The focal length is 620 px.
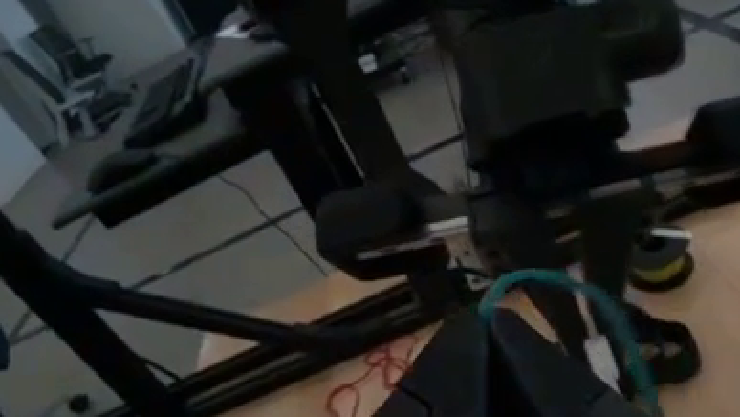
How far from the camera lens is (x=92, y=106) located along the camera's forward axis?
496.6 centimetres

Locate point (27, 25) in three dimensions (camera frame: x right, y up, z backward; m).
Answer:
(-2.762, 1.476, -5.273)

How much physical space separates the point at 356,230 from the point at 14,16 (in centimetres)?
590.8

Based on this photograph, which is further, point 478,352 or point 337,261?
point 337,261

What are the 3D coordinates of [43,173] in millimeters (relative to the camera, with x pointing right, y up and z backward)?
(-2493, 267, -4941)

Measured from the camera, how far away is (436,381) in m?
0.075

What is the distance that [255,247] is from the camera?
2757mm

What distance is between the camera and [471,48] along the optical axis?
0.197m

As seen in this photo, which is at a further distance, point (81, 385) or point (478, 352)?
point (81, 385)

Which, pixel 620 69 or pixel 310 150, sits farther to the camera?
pixel 310 150

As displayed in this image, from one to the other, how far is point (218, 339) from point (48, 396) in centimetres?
190.3

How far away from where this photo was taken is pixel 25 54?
16.576ft

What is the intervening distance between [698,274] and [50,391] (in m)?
2.493

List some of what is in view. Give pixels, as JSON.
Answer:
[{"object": "teal band", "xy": [622, 329]}]

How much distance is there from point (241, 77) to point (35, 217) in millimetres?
3676

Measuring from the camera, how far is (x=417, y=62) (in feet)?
13.092

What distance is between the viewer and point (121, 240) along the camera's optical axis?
3593mm

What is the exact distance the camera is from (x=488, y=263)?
24.8 cm
